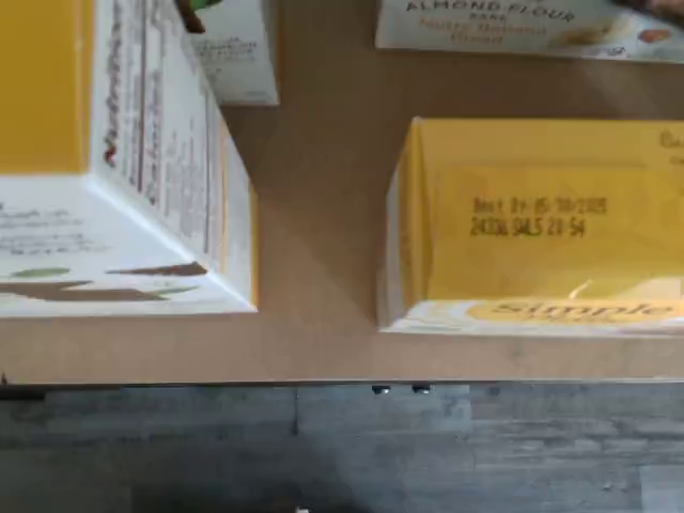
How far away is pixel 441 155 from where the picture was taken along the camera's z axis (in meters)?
0.151

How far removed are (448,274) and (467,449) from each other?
88.9 cm

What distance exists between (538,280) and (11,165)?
10.7 centimetres

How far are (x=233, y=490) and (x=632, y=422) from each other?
2.004 ft

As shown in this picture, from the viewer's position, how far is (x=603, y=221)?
0.149 meters

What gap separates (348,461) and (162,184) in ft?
2.965

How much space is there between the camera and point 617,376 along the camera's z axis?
0.279 metres

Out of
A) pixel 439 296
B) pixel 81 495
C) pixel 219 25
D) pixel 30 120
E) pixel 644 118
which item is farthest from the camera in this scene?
pixel 81 495

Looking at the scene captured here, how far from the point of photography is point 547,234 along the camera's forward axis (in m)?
0.147

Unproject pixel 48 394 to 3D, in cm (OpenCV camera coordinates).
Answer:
(-45.4, 19.0, 97.3)

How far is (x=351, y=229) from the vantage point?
284 millimetres

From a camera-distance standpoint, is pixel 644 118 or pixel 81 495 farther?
pixel 81 495

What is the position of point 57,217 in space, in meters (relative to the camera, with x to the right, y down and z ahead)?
(-0.047, -0.008, 0.103)

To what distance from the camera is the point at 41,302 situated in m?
0.202

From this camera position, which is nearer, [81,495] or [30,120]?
[30,120]

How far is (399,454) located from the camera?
0.974m

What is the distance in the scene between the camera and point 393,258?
20.2 cm

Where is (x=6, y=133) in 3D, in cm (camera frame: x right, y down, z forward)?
(-4.5, -1.7, 8.4)

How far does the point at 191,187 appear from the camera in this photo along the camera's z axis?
14.6 cm

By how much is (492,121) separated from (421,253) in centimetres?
3.7

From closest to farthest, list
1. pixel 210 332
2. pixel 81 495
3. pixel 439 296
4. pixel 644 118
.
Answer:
1. pixel 439 296
2. pixel 210 332
3. pixel 644 118
4. pixel 81 495

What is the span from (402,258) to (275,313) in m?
0.114

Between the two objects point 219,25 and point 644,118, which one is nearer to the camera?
point 219,25
